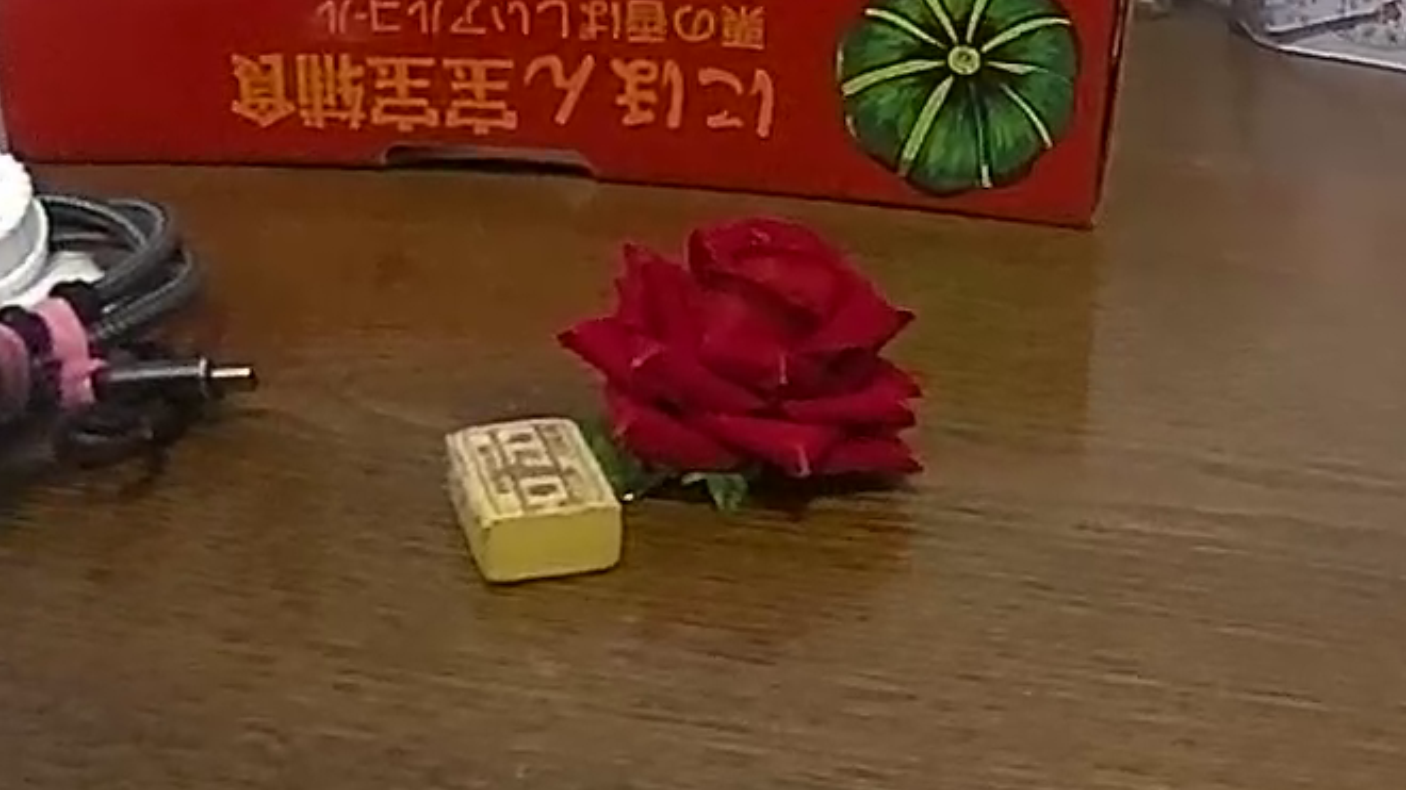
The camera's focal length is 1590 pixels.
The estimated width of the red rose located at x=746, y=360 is 2 inches.
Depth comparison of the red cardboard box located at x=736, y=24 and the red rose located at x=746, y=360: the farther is the red cardboard box.
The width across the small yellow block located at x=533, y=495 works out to 1 inch.
